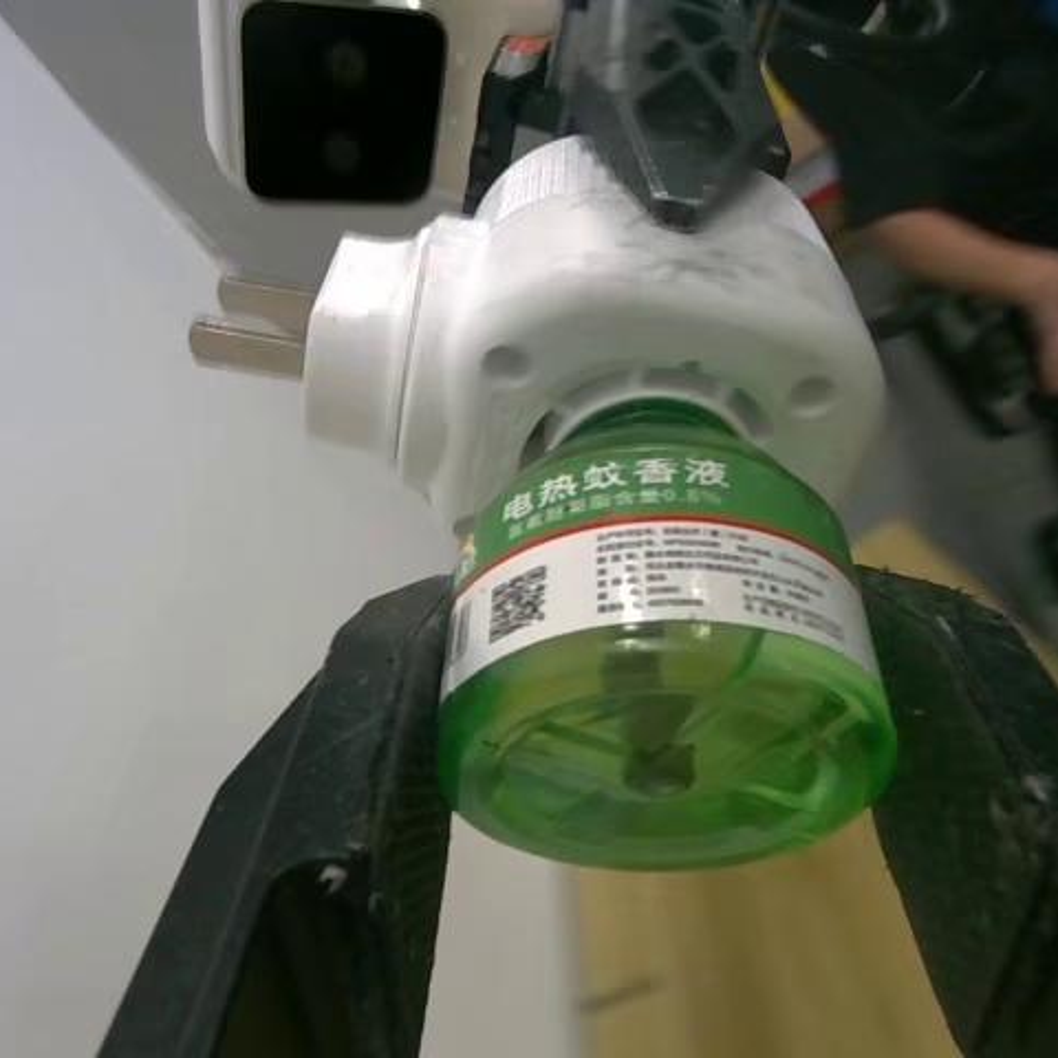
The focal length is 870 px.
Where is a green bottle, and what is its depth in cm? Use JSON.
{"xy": [664, 704], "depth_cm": 7.2}
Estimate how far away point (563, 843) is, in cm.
8.9
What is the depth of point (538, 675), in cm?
7.1
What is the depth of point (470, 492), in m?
0.11
